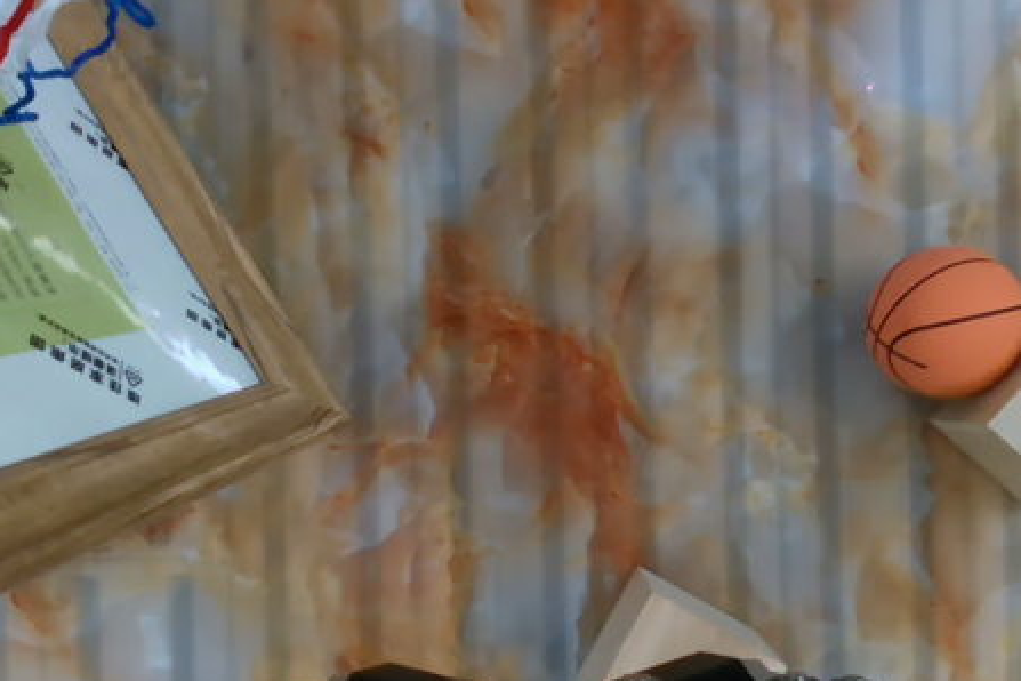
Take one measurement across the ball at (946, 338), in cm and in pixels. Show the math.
Real span ≈ 5.9 cm
Endpoints: (946, 247), (946, 398)
Apparent span = 398 − 247 = 151 px
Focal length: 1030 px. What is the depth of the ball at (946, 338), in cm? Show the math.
Distance from the camera = focal length × real span / apparent span = 1030 × 5.9 / 151 = 40.2 cm
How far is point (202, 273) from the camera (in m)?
0.42
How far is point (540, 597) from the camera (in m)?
0.45
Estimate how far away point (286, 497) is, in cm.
45.0
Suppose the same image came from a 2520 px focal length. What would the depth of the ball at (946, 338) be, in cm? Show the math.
Distance from the camera = focal length × real span / apparent span = 2520 × 5.9 / 151 = 98.5 cm
